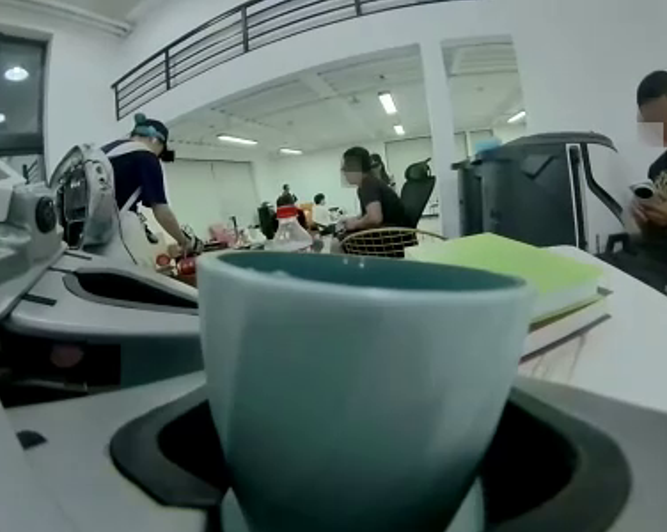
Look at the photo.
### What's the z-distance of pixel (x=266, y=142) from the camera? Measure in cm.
519.1 centimetres

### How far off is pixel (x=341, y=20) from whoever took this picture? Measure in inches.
90.2 inches

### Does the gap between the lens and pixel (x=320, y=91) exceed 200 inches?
No

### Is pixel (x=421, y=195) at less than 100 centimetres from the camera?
No

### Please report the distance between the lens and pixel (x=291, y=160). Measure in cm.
571.5 centimetres

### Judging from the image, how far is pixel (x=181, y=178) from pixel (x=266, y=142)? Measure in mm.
2001 millimetres

